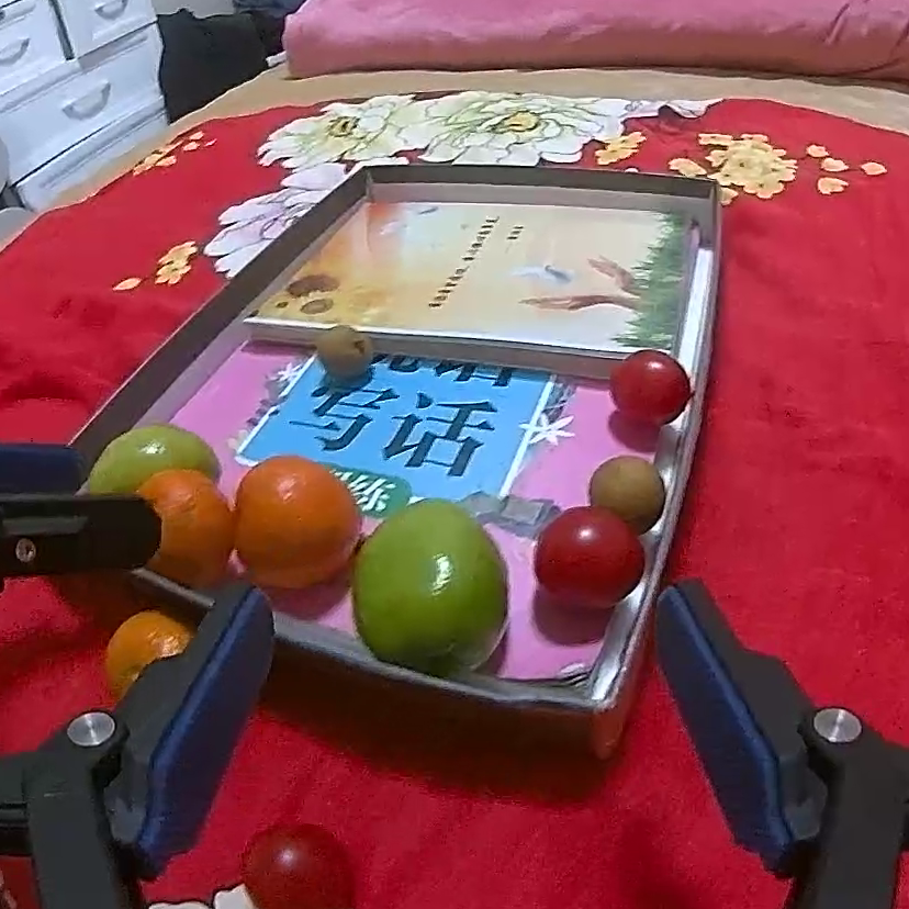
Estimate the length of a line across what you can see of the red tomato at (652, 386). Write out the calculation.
Real size ≈ 2.8 cm
Endpoints: (621, 413), (679, 364)
Size in the image = √((679 - 621)² + (413 - 364)²) = 76 px
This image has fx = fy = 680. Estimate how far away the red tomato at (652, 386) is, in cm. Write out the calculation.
Distance from the camera = focal length · real size / size in the image = 680 · 2.8 / 76 = 25.1 cm
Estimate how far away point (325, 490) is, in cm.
20.3
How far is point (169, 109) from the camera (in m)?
1.457
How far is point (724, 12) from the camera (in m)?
0.575
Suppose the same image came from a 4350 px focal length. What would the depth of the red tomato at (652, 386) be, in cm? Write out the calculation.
Distance from the camera = focal length · real size / size in the image = 4350 · 2.8 / 76 = 160.3 cm
